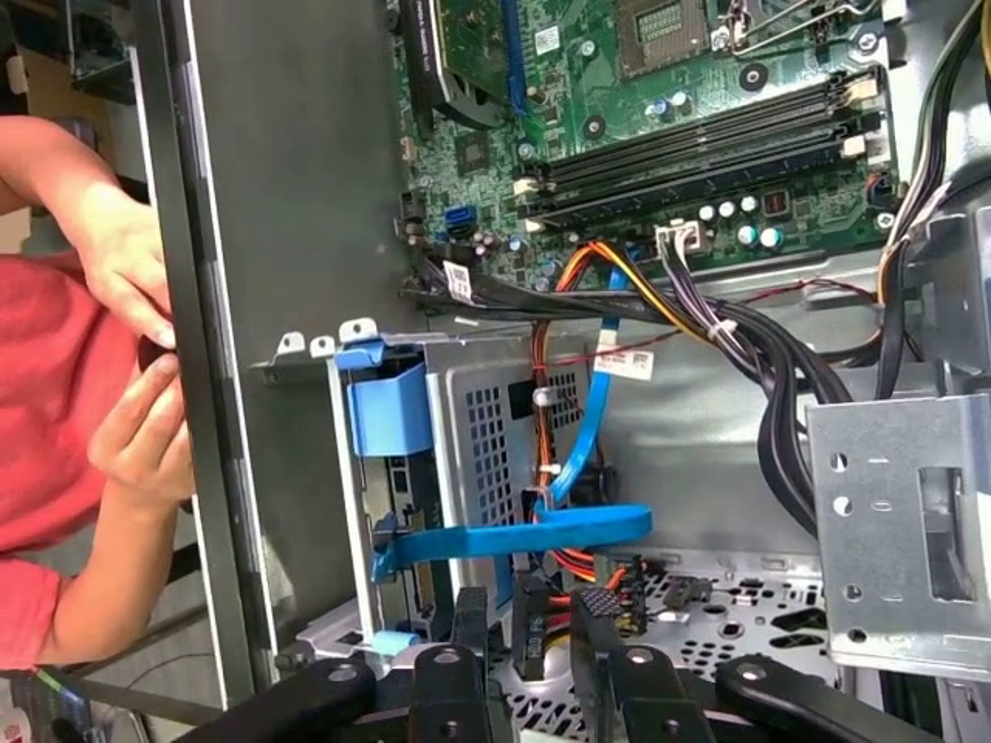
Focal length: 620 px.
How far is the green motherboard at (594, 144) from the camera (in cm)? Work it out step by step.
Actual span ≈ 24.7 cm
Opposite edges: (403, 144), (888, 144)
Apparent span = 888 − 403 = 485 px
Distance = focal length × actual span ÷ apparent span = 620 × 24.7 ÷ 485 = 31.6 cm
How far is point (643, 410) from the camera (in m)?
0.327
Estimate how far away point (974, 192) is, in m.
0.239
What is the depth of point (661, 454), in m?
0.324
